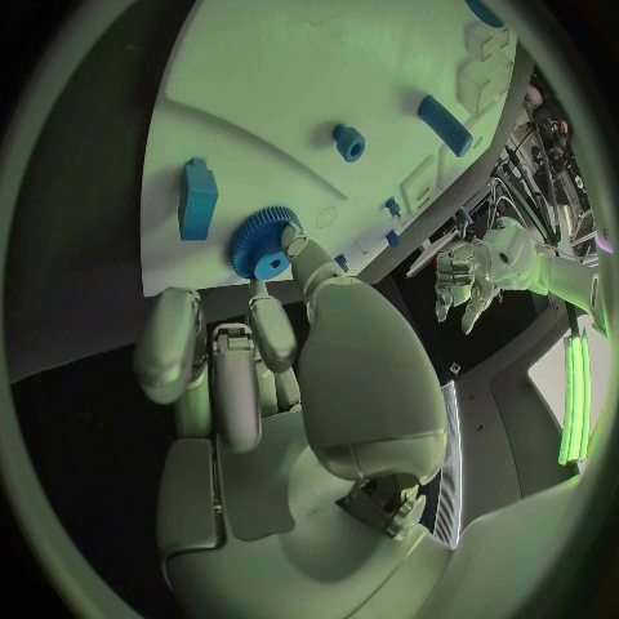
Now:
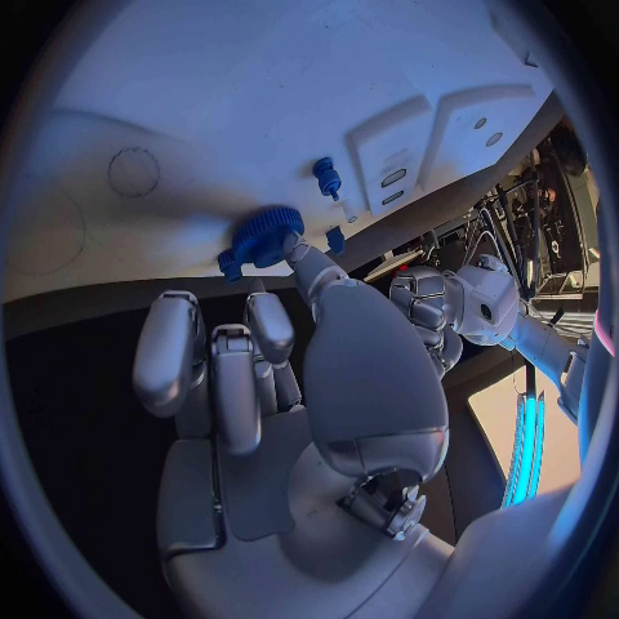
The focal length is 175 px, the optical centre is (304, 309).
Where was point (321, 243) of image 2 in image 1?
[383, 244]
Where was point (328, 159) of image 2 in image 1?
[392, 197]
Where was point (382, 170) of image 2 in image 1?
[416, 193]
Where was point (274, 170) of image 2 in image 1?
[370, 209]
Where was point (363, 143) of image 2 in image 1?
[407, 187]
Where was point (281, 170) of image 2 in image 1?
[373, 208]
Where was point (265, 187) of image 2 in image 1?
[365, 218]
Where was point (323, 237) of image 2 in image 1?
[384, 240]
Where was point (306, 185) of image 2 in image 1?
[381, 212]
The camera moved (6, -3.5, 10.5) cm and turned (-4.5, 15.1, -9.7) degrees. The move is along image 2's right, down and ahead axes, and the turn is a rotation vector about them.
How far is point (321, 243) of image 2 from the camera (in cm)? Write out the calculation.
In image 1: (383, 244)
Lens distortion: too large to triangulate
Depth by eye ≈ 22.0 cm
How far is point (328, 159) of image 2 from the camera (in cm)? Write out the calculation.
In image 1: (392, 197)
Lens distortion: too large to triangulate
Depth by eye ≈ 8.9 cm
